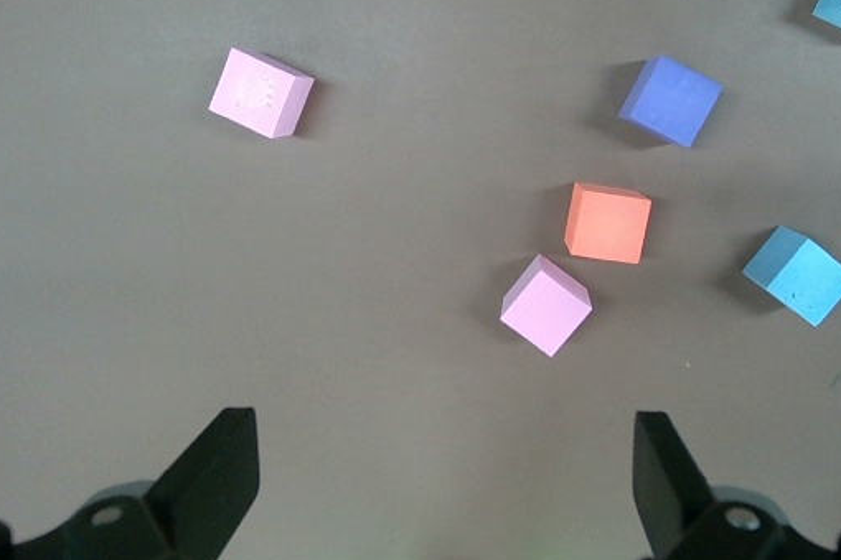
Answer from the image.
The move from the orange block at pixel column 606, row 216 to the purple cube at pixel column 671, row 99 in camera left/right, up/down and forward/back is 2.1 inches to the right, 4.0 inches up and 0.7 inches back.
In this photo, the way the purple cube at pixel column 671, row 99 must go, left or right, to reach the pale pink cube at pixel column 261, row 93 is left.
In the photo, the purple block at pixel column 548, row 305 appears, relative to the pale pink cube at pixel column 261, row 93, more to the right.
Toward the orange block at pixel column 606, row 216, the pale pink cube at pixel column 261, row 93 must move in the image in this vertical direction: down.
